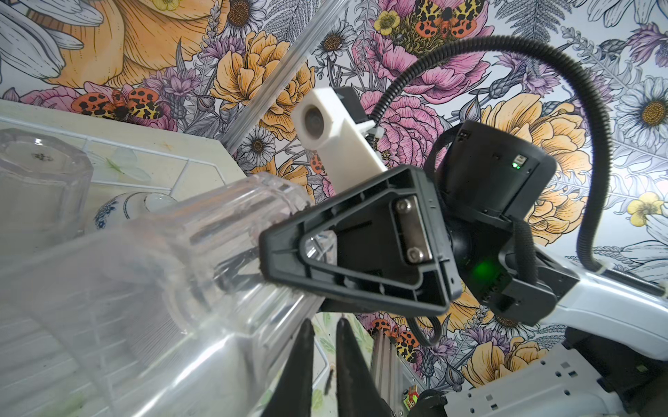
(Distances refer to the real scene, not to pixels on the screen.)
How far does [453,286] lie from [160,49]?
0.579 m

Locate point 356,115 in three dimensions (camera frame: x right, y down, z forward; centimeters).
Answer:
(2.2, -5.9, 17.2)

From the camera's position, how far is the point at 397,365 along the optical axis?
0.640 metres

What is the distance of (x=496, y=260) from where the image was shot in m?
0.187

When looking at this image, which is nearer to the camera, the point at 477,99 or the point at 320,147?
the point at 320,147

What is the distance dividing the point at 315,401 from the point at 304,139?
40.0 centimetres

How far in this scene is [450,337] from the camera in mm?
644

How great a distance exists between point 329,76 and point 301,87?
0.091 meters

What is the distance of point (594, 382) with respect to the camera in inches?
10.97

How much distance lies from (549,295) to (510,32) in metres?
0.624

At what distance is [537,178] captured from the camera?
0.517 ft

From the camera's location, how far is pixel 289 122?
2.385ft

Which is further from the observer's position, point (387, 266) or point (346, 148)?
point (346, 148)

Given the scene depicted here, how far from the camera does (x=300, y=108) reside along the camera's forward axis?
0.165 m

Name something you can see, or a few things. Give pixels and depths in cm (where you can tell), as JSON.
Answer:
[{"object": "clear glass tumbler", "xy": [162, 270]}, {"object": "small blue-patterned white bowl", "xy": [116, 211], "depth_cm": 27.3}, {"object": "upturned tumbler", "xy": [39, 169]}]

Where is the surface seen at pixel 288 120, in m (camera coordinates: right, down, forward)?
(-0.114, -0.232, 0.727)

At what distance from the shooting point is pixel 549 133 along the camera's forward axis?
54.4cm

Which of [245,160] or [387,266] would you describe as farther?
[245,160]
